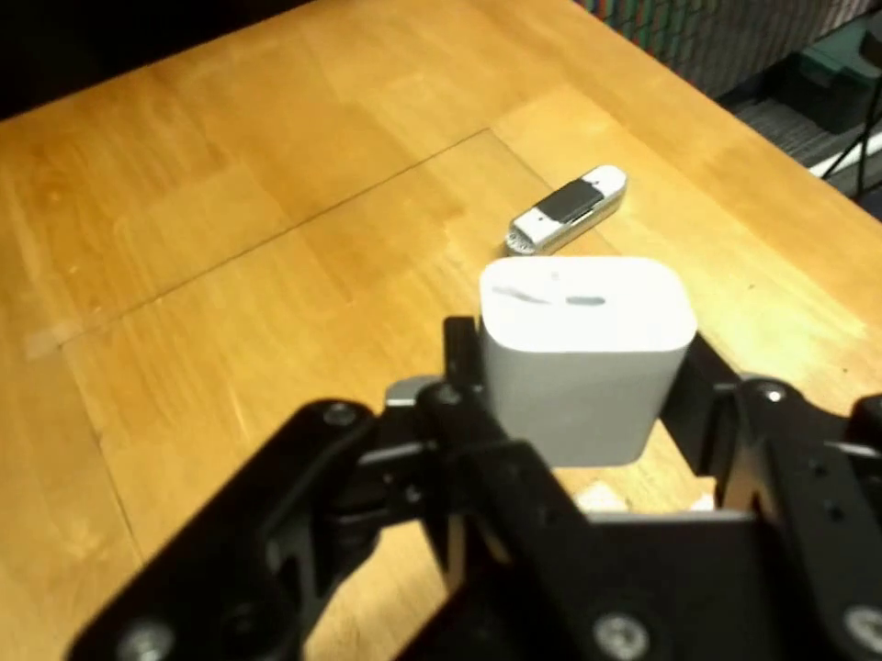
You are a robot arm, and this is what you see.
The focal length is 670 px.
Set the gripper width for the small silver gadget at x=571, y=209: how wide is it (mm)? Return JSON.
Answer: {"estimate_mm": 29}
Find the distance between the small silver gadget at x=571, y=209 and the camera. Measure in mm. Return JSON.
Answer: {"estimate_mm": 399}
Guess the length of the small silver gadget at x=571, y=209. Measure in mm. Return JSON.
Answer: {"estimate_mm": 89}
